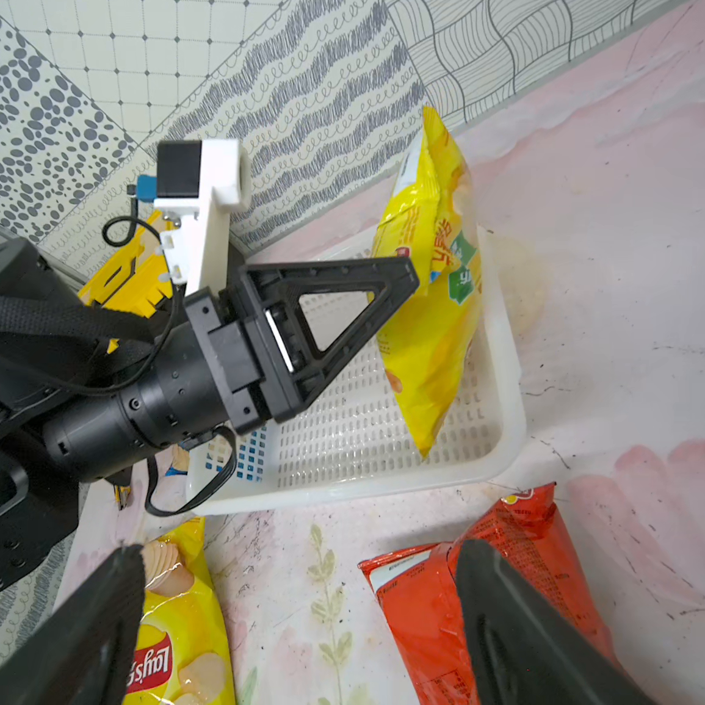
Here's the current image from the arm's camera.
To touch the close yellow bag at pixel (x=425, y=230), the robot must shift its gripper 7.0 centimetres right, 3.3 centimetres up and 16.4 centimetres forward.
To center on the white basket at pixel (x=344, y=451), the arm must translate right.
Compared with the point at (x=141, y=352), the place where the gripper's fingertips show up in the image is lower.
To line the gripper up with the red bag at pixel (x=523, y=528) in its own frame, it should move 15.4 centimetres right and 15.0 centimetres down.
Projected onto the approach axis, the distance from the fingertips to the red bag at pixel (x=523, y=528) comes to 13.3 centimetres.
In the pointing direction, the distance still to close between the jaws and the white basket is 30.1 centimetres.
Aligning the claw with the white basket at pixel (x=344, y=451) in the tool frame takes 5.3 centimetres right and 23.9 centimetres down.
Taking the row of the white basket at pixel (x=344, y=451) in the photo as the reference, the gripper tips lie below it.
